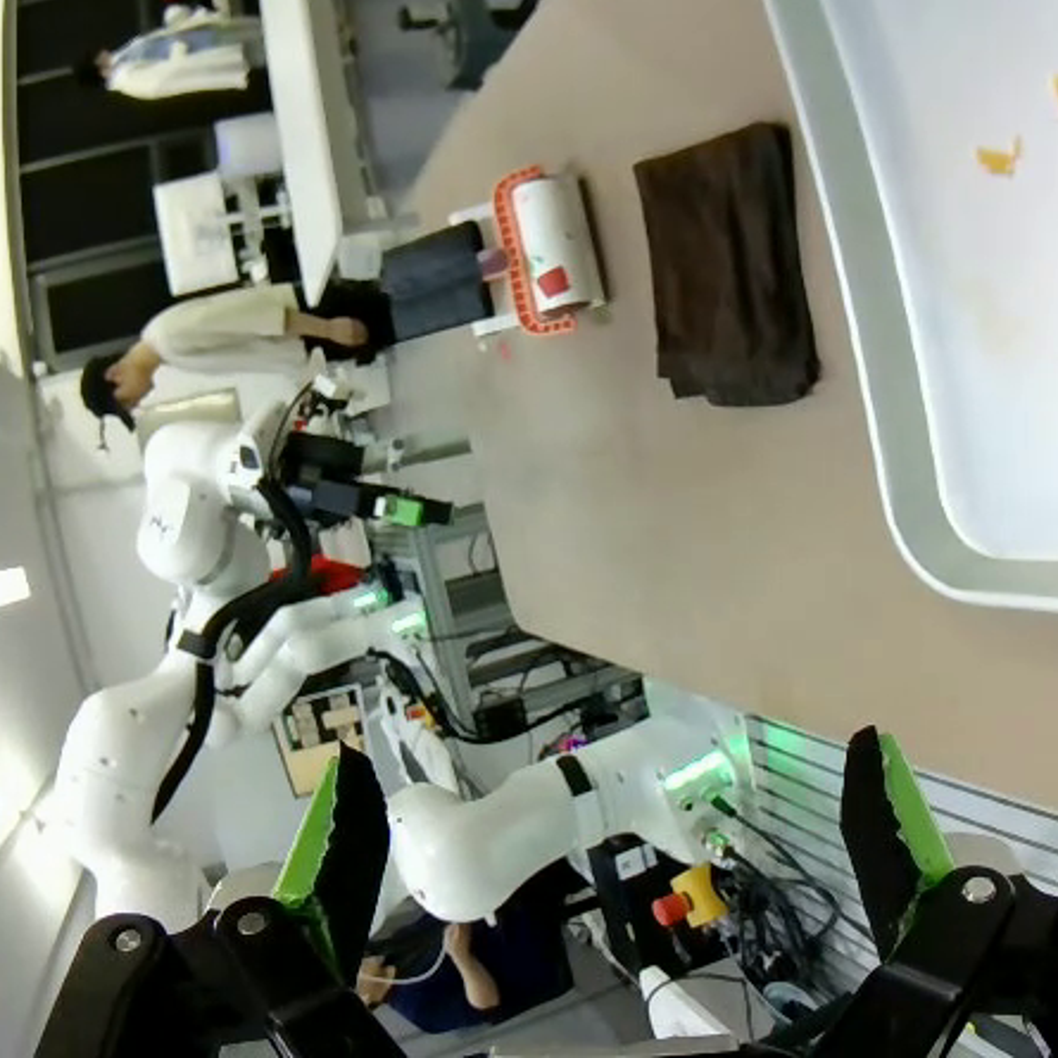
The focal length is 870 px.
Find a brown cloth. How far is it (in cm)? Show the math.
Location: (716, 200)
Edge pixels: (710, 142), (744, 406)
Size in the image = √((744 − 710)² + (406 − 142)²) = 266 px
Actual size ≈ 16.4 cm
Distance from the camera = focal length × actual size ÷ size in the image = 870 × 16.4 ÷ 266 = 53.6 cm
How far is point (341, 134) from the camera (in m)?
1.807
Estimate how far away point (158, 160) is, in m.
5.712
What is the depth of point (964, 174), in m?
0.341
